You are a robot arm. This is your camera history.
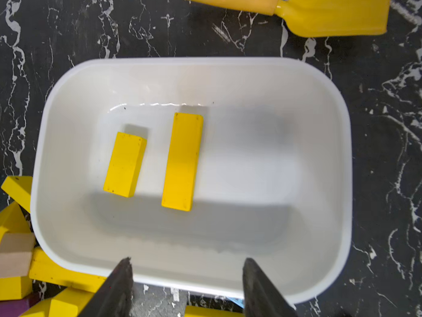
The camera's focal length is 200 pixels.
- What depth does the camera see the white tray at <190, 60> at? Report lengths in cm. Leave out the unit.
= 16.4
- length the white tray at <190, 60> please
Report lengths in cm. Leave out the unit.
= 24.5
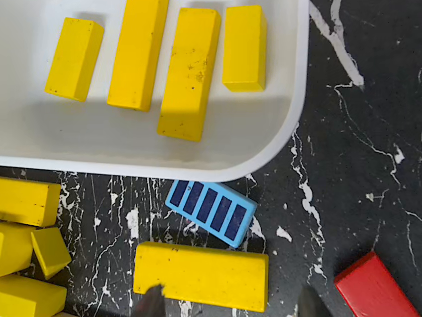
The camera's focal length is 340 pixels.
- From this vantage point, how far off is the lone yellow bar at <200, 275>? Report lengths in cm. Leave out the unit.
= 21.7
